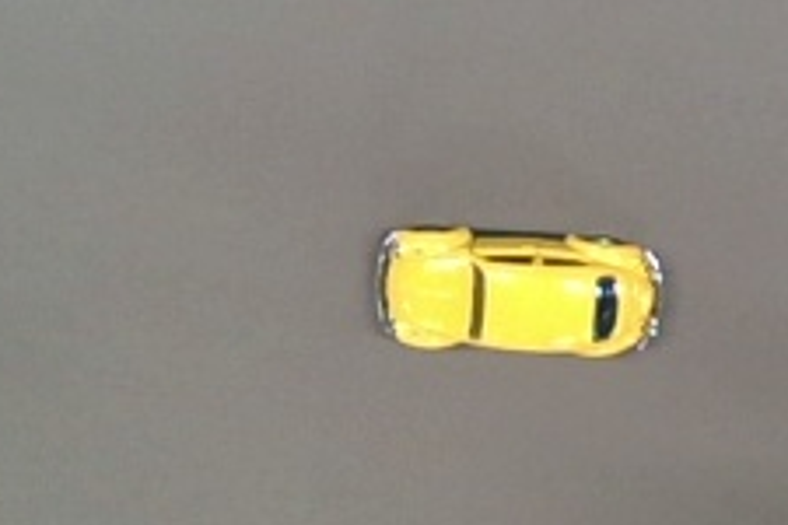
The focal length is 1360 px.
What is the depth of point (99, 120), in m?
0.548
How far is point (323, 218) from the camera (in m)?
0.553
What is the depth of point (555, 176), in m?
0.549
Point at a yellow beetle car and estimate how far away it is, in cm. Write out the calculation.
Location: (520, 292)
Edges: (375, 285), (659, 298)
Size in pixels = √((659 − 375)² + (298 − 285)²) = 284 px
Physical size ≈ 11.2 cm
Depth = focal length × physical size / size in pixels = 1360 × 11.2 / 284 = 53.6 cm
